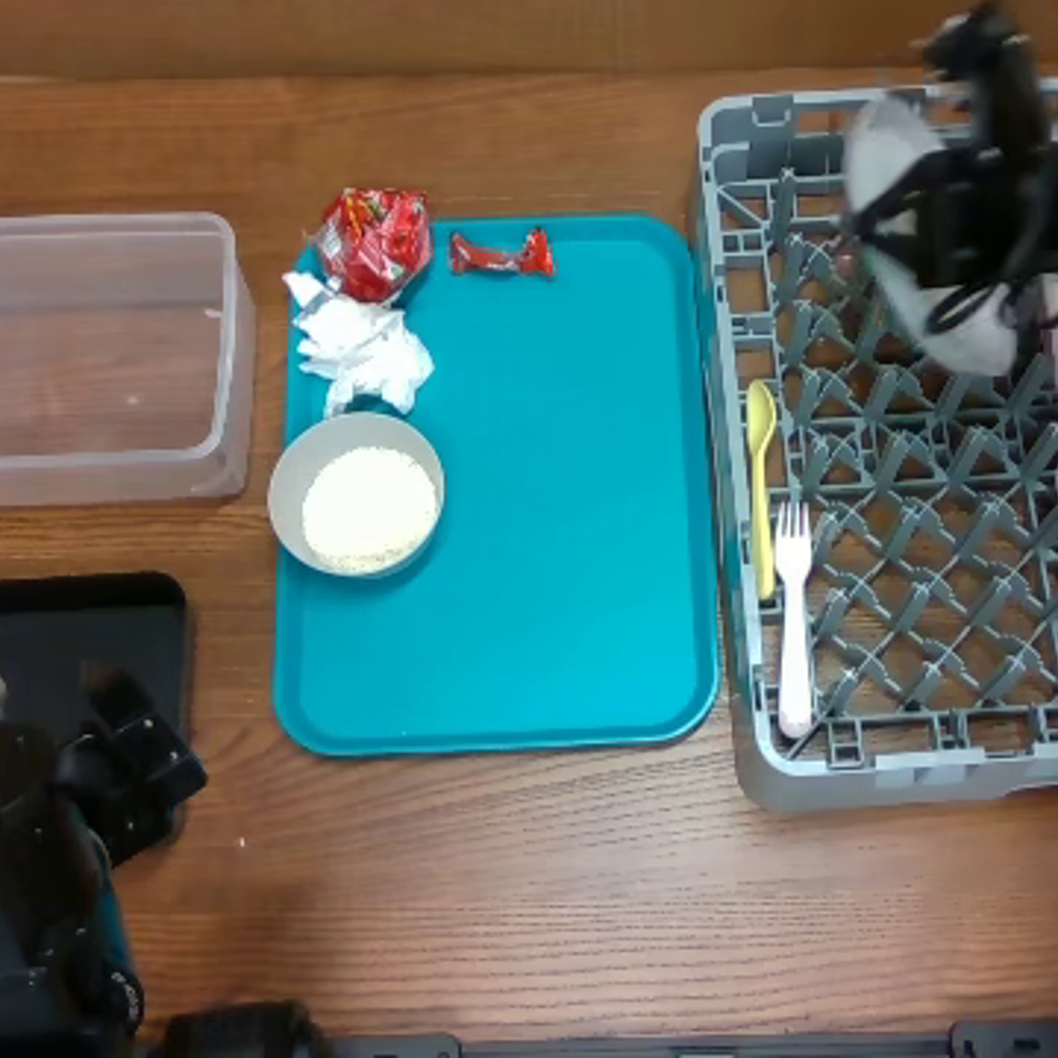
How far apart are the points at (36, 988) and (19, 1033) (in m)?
0.022
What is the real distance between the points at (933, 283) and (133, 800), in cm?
44.5
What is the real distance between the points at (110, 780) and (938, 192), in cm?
46.5
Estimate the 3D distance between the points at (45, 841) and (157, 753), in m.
0.148
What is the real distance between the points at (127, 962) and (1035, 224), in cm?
50.8
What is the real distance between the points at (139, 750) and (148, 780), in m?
0.016
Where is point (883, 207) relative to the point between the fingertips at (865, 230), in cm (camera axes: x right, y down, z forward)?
0.6, -0.7, -2.5
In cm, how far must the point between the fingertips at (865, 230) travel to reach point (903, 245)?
3.5
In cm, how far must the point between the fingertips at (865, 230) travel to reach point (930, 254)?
10.2
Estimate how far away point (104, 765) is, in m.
0.555
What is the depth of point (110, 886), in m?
0.523
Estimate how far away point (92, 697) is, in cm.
56.9
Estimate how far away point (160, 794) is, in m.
0.597
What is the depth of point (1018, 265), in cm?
67.5
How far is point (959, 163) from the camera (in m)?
0.661
